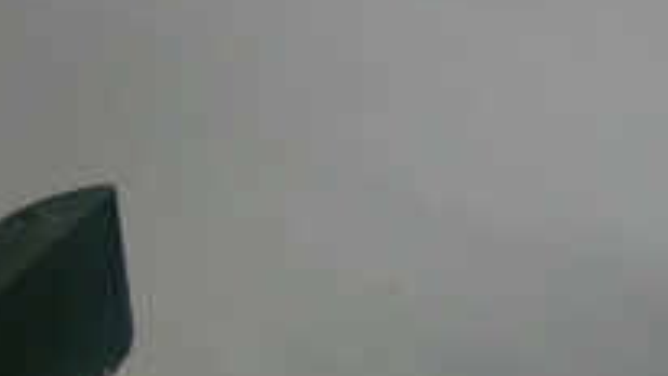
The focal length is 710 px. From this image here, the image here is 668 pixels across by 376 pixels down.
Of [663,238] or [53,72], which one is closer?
[663,238]

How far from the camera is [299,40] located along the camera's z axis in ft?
0.839

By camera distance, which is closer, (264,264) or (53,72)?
(264,264)

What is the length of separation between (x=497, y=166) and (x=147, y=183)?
0.111 metres

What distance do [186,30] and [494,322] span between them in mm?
165

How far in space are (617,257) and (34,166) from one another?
0.189 metres

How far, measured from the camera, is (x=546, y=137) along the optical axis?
8.20 inches

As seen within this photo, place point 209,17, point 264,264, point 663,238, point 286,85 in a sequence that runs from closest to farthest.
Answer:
point 663,238 < point 264,264 < point 286,85 < point 209,17

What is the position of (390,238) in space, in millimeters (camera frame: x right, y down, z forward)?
(17, 14, 200)

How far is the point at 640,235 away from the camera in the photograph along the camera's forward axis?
18.4cm

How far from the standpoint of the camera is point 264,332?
0.193 meters

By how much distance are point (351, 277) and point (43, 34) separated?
174 mm

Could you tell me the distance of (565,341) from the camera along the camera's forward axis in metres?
0.172

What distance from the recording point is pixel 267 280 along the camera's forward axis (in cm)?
20.2

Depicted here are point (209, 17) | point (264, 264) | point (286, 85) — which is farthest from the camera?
point (209, 17)

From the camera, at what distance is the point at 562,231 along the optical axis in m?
0.189

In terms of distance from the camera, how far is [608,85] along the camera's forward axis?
214mm

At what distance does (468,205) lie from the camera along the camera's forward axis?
0.201 m

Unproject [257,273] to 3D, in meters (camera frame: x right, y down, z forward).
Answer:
(-0.021, 0.024, 0.204)

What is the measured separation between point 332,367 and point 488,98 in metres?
0.098

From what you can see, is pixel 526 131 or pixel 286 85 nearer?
pixel 526 131

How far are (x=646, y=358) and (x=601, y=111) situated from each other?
7.9 centimetres

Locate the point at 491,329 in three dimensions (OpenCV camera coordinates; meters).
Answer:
(0.041, 0.036, 0.179)
